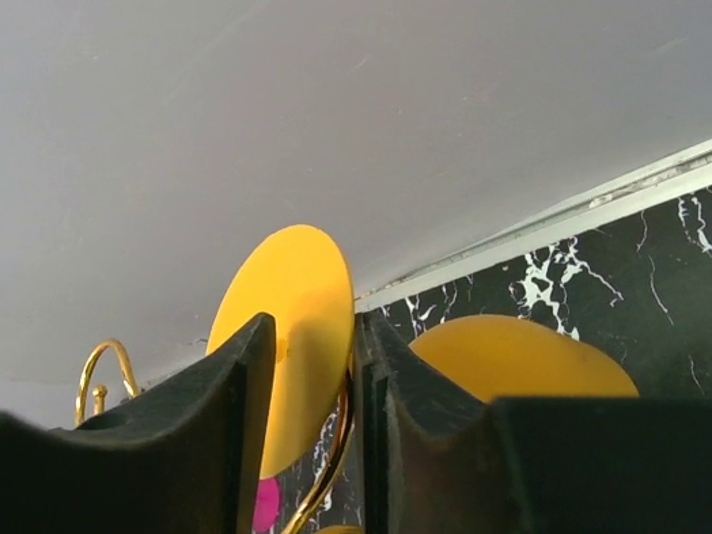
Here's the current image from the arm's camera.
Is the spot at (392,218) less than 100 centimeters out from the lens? yes
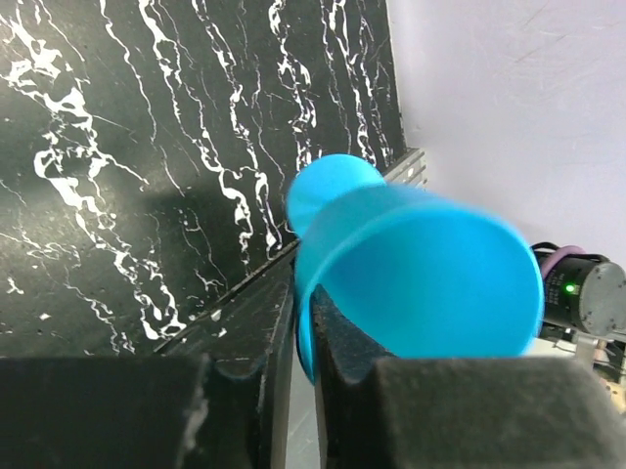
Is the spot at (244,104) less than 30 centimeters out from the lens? no
